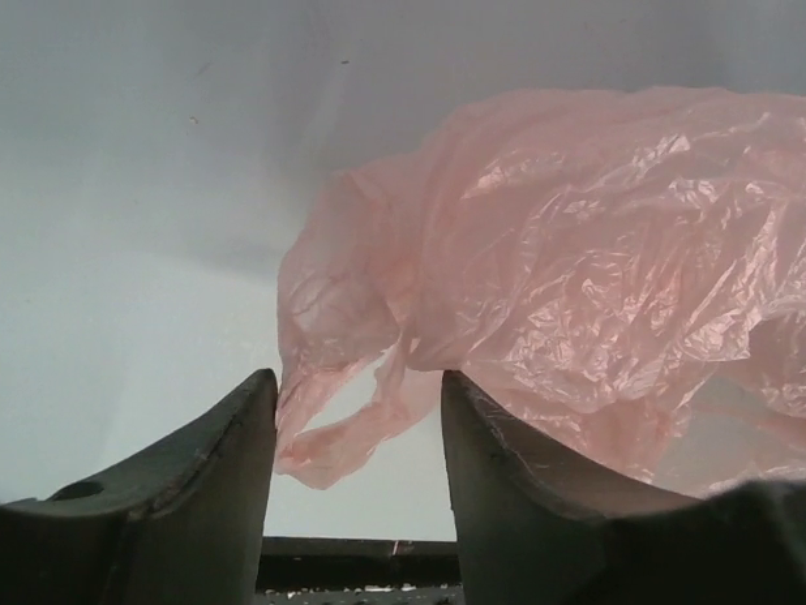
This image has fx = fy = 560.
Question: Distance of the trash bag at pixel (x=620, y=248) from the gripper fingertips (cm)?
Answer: 9.8 centimetres

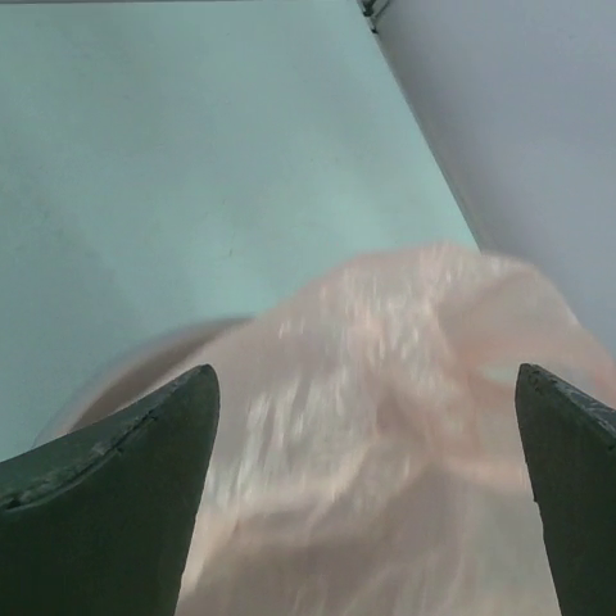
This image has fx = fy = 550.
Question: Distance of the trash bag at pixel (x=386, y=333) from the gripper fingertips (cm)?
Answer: 9.0 centimetres

